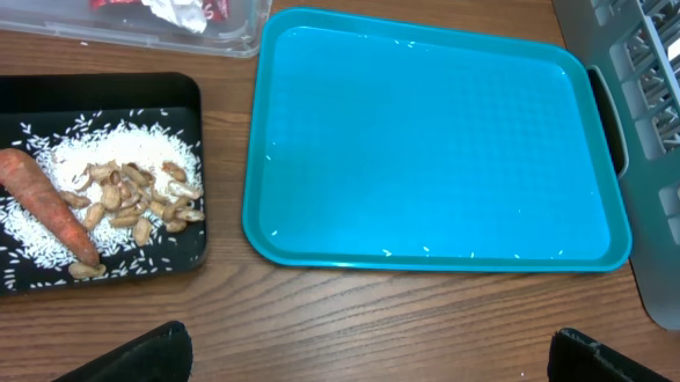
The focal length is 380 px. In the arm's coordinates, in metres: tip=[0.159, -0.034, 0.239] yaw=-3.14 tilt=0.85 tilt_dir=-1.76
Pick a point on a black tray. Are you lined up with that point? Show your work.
Black tray: pixel (44, 100)
Spot straight below the gripper: (309, 350)
Offset right in the picture ≈ -0.251 m
Offset up in the picture ≈ 0.205 m
Picture right, in the arm's axes = (cos(yaw), sin(yaw)) = (cos(-3.14), sin(-3.14)) = (-1.000, -0.002)
Picture up, in the arm's axes = (-sin(yaw), cos(yaw)) = (0.002, -1.000)
Move = offset right * picture right + offset up * picture up = -0.251 * (-1.000, -0.002) + 0.205 * (0.002, -1.000) = (0.251, -0.204) m
Target = tip + move = (0.159, -0.034) + (0.251, -0.204) = (0.410, -0.238) m
Distance to move = sqrt(0.251^2 + (-0.204)^2) = 0.323 m
Lined up (within 0.02 m)? 0.323 >= 0.02, so no
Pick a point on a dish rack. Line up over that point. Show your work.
Dish rack: pixel (673, 129)
Spot straight below the gripper: (309, 350)
Offset right in the picture ≈ 0.350 m
Offset up in the picture ≈ 0.215 m
Picture right, in the arm's axes = (cos(yaw), sin(yaw)) = (cos(-3.14), sin(-3.14)) = (-1.000, -0.002)
Picture up, in the arm's axes = (-sin(yaw), cos(yaw)) = (0.002, -1.000)
Move = offset right * picture right + offset up * picture up = 0.350 * (-1.000, -0.002) + 0.215 * (0.002, -1.000) = (-0.350, -0.216) m
Target = tip + move = (0.159, -0.034) + (-0.350, -0.216) = (-0.191, -0.250) m
Distance to move = sqrt((-0.350)^2 + (-0.216)^2) = 0.411 m
Already lined up (within 0.02 m)? 0.411 >= 0.02, so no
